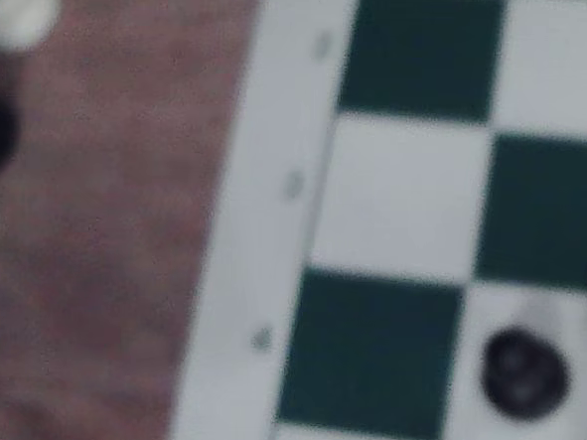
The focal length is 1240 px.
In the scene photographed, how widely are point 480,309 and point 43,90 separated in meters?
0.127

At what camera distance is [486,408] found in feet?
0.819

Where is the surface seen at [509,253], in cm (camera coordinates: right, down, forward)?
(4.6, 0.7, 26.0)

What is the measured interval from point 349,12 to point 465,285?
0.075 metres

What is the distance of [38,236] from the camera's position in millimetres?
293

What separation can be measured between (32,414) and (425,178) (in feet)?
0.347

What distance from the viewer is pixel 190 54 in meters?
0.300

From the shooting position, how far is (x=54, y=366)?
279 millimetres

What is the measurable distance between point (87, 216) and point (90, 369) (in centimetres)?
3.8

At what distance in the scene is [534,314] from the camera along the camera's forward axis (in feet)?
0.834

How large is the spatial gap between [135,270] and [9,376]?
0.040m

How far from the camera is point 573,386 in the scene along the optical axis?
247 millimetres

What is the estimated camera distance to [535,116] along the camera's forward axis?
270 mm

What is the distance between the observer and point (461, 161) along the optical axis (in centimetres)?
27.1

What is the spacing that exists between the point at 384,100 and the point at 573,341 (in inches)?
2.82

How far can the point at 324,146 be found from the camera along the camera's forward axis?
0.920 ft

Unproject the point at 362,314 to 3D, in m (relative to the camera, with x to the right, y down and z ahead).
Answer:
(0.015, 0.020, 0.264)

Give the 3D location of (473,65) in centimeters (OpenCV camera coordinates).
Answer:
(4.1, -3.6, 27.9)
